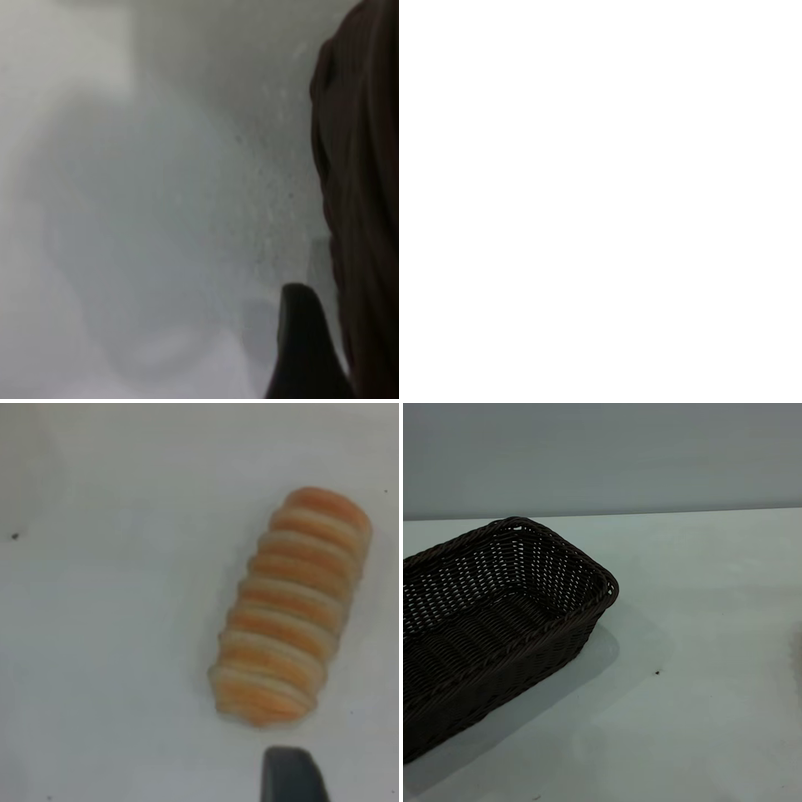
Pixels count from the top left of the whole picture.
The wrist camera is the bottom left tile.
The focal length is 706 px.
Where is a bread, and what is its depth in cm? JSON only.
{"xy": [293, 616], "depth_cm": 38.9}
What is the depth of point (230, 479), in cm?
47.3
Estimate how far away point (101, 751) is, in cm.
42.0
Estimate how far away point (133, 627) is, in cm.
44.5
